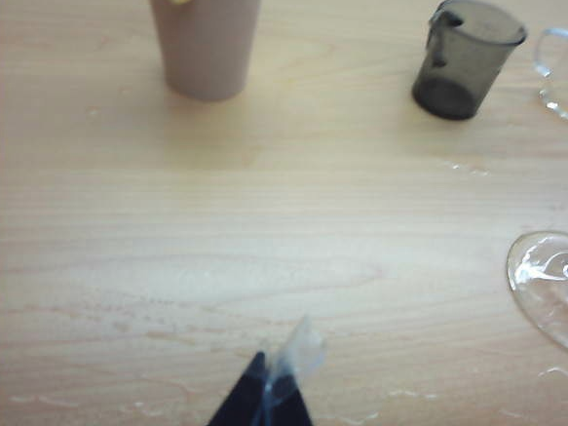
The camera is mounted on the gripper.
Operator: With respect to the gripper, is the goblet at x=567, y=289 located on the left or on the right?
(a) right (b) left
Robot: a
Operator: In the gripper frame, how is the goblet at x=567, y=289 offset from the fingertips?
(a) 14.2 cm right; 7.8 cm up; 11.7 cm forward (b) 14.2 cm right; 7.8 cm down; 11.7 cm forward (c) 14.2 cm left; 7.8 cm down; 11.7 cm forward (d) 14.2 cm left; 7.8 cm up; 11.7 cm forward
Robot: b
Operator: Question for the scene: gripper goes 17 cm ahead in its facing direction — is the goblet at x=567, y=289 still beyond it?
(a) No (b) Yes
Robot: a
